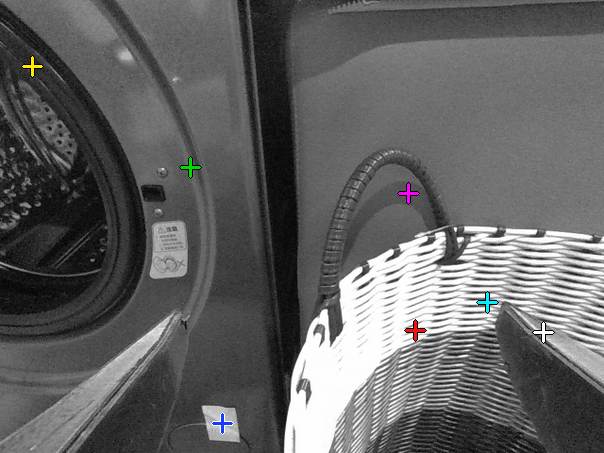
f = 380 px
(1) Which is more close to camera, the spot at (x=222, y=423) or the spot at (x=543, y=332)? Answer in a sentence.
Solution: Between the spot at (x=543, y=332) and the spot at (x=222, y=423), the nearer to the camera turns out to be the spot at (x=543, y=332).
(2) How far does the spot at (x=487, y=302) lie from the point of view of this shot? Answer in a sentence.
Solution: The spot at (x=487, y=302) lies at roughly 35.1 centimeters from the camera.
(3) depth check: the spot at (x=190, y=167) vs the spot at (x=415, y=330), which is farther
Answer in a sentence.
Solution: Between the spot at (x=190, y=167) and the spot at (x=415, y=330), the object deeper in the scene is the spot at (x=415, y=330).
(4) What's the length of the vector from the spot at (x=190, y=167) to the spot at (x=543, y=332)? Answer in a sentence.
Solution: The Euclidean distance from the spot at (x=190, y=167) to the spot at (x=543, y=332) measures 26.5 centimeters.
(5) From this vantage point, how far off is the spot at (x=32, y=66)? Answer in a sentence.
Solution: From the look of it, the spot at (x=32, y=66) is 26.7 centimeters from the camera.
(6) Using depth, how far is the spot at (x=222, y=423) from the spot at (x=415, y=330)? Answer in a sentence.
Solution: The distance from the spot at (x=222, y=423) to the spot at (x=415, y=330) is 26.3 centimeters.
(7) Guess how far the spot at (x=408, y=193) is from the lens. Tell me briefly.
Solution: The spot at (x=408, y=193) is at a depth of 31.2 centimeters.
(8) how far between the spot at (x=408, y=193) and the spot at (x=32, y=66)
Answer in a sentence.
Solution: The spot at (x=408, y=193) and the spot at (x=32, y=66) sit about 29.8 centimeters from each other.
